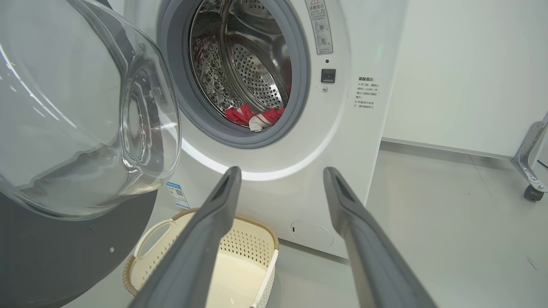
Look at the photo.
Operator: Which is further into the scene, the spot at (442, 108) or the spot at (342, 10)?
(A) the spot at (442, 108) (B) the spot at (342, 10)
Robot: (A)
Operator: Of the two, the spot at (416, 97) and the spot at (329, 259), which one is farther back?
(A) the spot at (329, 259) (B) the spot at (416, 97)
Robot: (B)
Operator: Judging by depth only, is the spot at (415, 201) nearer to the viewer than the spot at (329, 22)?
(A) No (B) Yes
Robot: (A)
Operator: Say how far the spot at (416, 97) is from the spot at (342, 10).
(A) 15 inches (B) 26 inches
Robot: (B)
